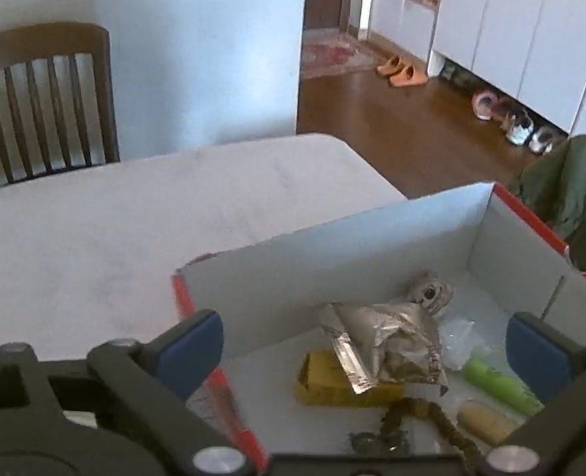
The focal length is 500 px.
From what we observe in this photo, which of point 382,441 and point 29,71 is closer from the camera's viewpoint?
point 382,441

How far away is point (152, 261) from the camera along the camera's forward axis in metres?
0.47

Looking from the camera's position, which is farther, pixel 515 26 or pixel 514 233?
pixel 515 26

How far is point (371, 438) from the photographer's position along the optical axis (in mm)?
315

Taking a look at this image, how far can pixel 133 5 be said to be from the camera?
107.4 cm

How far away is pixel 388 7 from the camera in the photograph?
2.73m

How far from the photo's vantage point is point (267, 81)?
1.37 m

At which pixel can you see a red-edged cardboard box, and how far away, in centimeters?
(379,240), 38.8 centimeters

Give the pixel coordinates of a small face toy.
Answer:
[432, 294]

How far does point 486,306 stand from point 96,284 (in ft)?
1.20

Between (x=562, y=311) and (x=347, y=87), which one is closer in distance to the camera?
(x=562, y=311)

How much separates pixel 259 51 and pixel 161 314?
1.05 m

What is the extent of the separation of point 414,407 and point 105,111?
3.201 feet

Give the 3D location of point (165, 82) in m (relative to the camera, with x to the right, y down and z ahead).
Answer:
(-0.345, -0.400, 1.244)

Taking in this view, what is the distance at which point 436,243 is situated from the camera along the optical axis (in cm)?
42.2

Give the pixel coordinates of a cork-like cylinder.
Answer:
(489, 420)

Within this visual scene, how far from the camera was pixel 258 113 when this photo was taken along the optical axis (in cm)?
143.0

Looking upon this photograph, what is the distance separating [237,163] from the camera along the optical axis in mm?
598

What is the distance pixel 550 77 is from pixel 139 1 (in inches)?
65.93

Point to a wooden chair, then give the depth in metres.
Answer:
(25, 107), 1.024 metres

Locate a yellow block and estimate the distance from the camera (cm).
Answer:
(322,380), 34.5 cm

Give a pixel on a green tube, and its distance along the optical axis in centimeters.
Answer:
(496, 380), 35.7 centimeters

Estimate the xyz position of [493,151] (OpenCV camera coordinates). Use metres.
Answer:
(0.900, -0.389, 2.100)
